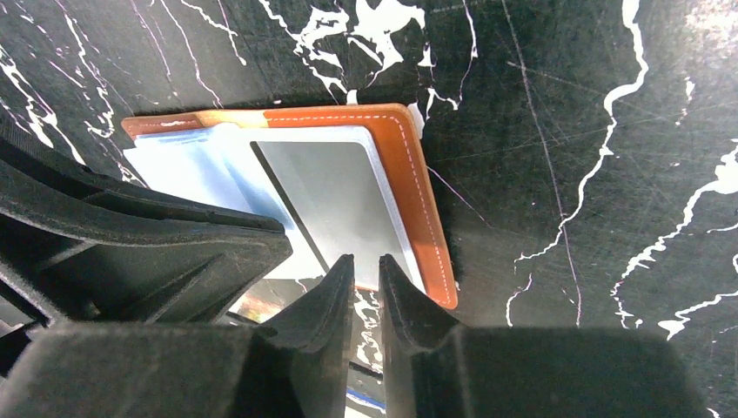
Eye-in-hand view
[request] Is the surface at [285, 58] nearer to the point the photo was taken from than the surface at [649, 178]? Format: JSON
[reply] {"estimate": false}
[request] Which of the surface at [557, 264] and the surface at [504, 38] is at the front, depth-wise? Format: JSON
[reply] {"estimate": "surface at [504, 38]"}
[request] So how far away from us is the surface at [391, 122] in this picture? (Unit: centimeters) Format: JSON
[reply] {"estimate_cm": 11.6}
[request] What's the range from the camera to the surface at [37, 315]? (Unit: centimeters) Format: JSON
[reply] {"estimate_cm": 10.6}
